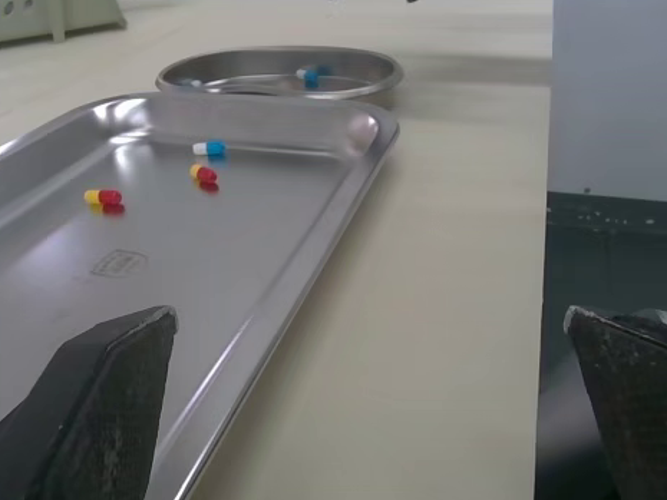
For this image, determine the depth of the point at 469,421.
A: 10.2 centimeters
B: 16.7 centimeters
B

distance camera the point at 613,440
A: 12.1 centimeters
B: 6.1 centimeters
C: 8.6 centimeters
C

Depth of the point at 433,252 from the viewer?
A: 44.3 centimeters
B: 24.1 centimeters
B

